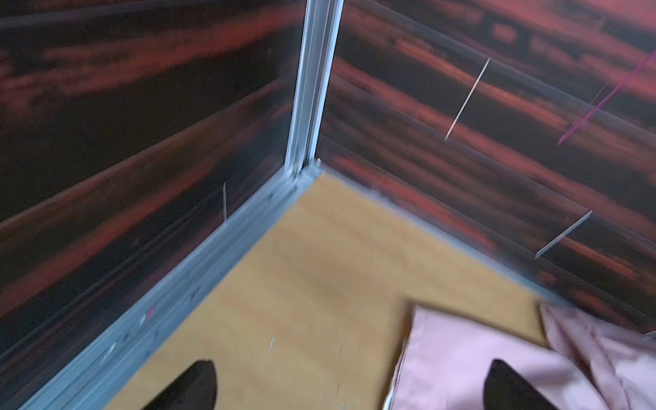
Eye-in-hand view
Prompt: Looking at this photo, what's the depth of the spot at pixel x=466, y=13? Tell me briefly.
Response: It's roughly 346 millimeters from the lens.

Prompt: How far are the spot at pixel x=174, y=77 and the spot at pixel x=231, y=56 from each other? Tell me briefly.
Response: roughly 76 millimeters

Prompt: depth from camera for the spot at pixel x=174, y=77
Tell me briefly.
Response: I'd estimate 284 millimeters.

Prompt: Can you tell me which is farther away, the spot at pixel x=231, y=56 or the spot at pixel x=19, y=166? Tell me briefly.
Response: The spot at pixel x=231, y=56 sits farther back.

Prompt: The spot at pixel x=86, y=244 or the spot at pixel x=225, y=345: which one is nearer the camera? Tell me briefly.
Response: Should be the spot at pixel x=86, y=244.

